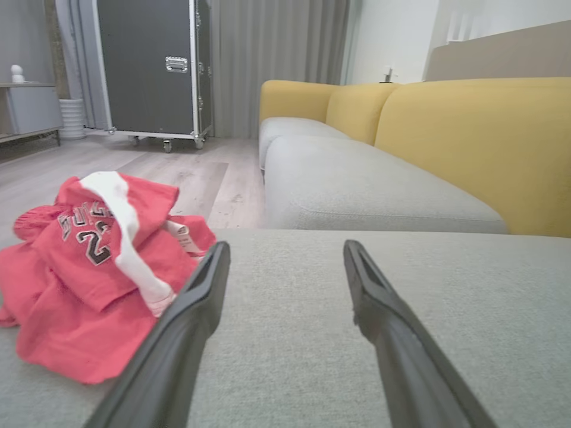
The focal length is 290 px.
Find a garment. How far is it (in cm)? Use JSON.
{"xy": [87, 281], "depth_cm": 21.5}
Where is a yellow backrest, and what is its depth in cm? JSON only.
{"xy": [548, 144], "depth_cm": 65.2}
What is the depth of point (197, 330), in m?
0.076
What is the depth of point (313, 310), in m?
0.264
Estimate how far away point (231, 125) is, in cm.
344.8
